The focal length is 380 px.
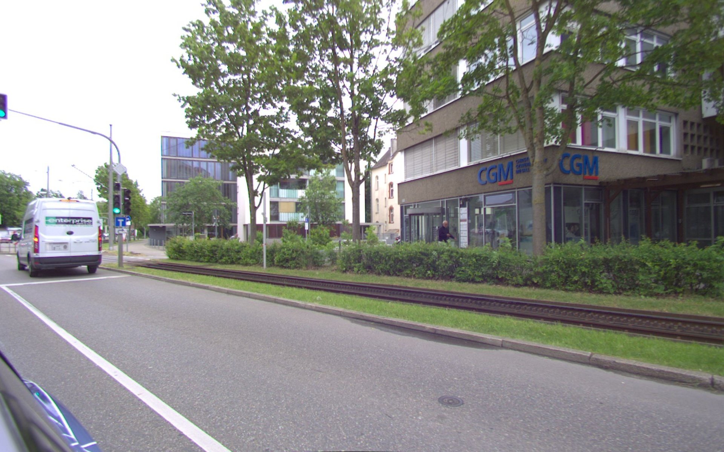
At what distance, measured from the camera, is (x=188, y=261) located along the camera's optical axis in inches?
810

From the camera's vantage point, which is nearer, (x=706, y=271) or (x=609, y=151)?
(x=706, y=271)

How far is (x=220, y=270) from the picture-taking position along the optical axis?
16.5 meters

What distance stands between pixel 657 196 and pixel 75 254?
2212 cm

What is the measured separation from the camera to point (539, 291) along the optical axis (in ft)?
28.6

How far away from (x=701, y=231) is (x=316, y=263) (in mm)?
17335

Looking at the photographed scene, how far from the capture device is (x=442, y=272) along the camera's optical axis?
10.7 metres

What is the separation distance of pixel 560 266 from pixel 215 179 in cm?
4640

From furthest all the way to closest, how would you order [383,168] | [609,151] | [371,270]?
[383,168] → [609,151] → [371,270]

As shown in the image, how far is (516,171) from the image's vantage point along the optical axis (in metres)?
14.9

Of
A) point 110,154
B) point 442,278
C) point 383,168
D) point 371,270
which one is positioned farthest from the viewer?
point 383,168

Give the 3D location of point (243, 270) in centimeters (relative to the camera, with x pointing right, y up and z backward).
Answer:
(-485, -191, -1615)

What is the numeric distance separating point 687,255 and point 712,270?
0.47 m

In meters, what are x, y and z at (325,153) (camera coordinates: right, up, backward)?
(-1.28, 2.92, -15.91)

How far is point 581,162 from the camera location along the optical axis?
545 inches

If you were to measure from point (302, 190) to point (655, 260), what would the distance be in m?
40.4

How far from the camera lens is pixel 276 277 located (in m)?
13.7

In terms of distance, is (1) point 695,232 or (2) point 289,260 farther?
(1) point 695,232

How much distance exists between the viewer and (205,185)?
38341mm

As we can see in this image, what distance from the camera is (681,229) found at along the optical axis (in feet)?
53.1

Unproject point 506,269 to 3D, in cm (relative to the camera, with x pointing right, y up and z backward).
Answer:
(383, -111, -961)

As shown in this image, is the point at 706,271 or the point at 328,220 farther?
the point at 328,220

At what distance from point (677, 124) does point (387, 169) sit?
40278 mm
